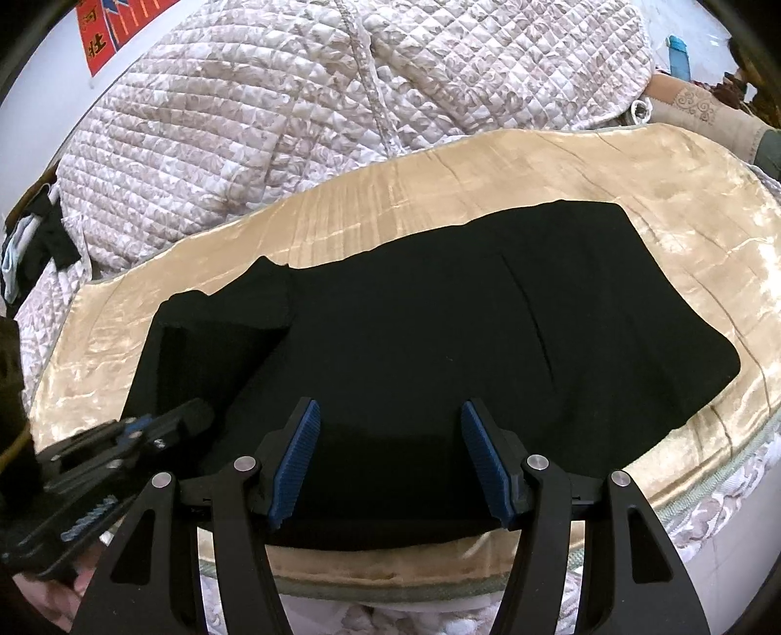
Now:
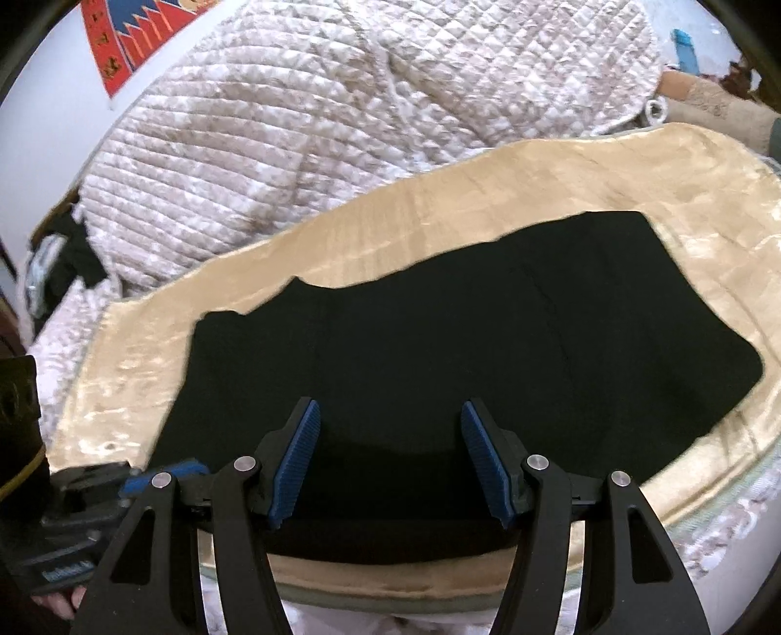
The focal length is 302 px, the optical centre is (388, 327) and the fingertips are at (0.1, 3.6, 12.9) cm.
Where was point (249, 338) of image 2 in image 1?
[215, 320]
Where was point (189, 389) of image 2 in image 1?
[155, 371]
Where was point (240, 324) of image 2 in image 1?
[207, 305]
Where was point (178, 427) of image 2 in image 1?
[145, 409]
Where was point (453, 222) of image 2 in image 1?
[425, 205]
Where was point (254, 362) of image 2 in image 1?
[217, 341]
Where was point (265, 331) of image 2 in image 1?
[232, 313]
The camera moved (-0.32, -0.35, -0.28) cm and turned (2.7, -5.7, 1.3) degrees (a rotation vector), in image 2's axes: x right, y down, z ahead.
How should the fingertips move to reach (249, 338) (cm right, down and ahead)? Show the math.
Match in image 1: (215, 320)
Lens distortion: too large to triangulate
Estimated depth ≈ 22.6 cm
Right of the camera ≈ -11.3 cm
Down from the camera ≈ 0.9 cm
From the fingertips = (right, down, depth) − fingertips = (-11.3, 0.9, 22.6) − (0.1, 3.6, 12.9) = (-11.4, -2.7, 9.7) cm
Is that point where the fingertips would close? no
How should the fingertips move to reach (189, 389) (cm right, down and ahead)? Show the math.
Match in image 1: (155, 371)
Lens distortion: too large to triangulate
Estimated depth ≈ 21.3 cm
Right of the camera ≈ -17.1 cm
Down from the camera ≈ 5.2 cm
From the fingertips = (right, down, depth) − fingertips = (-17.1, 5.2, 21.3) − (0.1, 3.6, 12.9) = (-17.2, 1.6, 8.4) cm
Is that point where the fingertips would close? no
